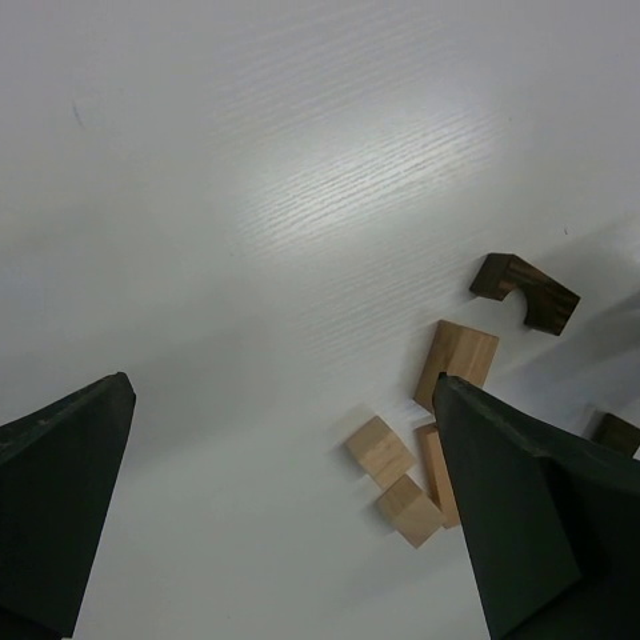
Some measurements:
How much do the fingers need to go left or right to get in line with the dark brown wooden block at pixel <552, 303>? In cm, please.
17.0 centimeters right.
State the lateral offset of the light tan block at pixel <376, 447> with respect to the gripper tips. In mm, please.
53 millimeters right.
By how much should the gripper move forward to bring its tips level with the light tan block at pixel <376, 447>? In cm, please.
6.9 centimeters.
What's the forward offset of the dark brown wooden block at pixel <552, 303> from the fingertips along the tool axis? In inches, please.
5.6 inches.
